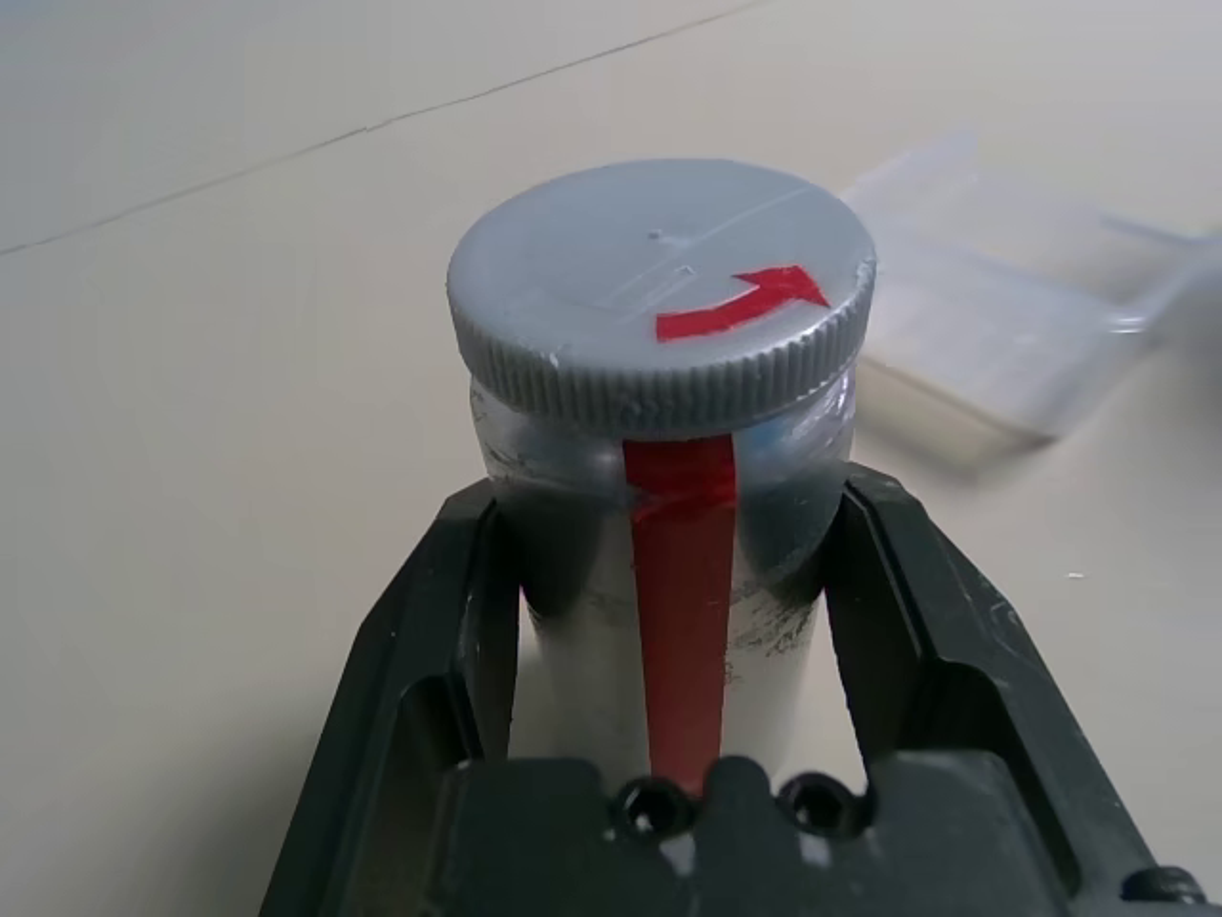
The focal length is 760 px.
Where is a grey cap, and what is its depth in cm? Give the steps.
Location: (655, 297)
Edges: (449, 299), (869, 299)
Span in pixels = 869 - 449 = 420 px
Real span ≈ 4.5 cm
Distance from the camera = focal length × real span / span in pixels = 760 × 4.5 / 420 = 8.1 cm
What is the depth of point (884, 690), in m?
0.087
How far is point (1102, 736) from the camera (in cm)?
16.0
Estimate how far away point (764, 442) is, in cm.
8.0
